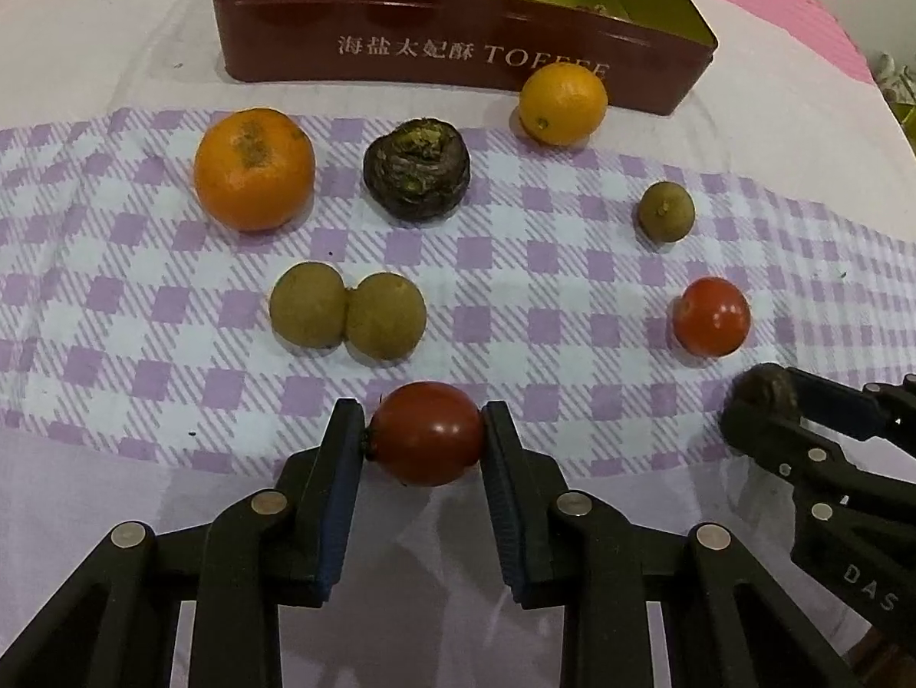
Query: Pushing the orange fruit at x=252, y=173 in a straight line until it touches the small red tomato at x=426, y=430: which way does the orange fruit at x=252, y=173 travel in the camera's view, left or right? Answer in JSON.
Result: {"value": "right"}
Query: Which side edge, right or left, could the orange fruit at x=252, y=173 reach only after the longer sideways trip? Answer in JSON.
Result: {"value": "right"}
Query: If you swept your eyes up from the bottom edge of the picture, which of the orange fruit at x=252, y=173 or the small red tomato at x=426, y=430 would you come to first? Answer in JSON.
Result: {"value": "the small red tomato"}
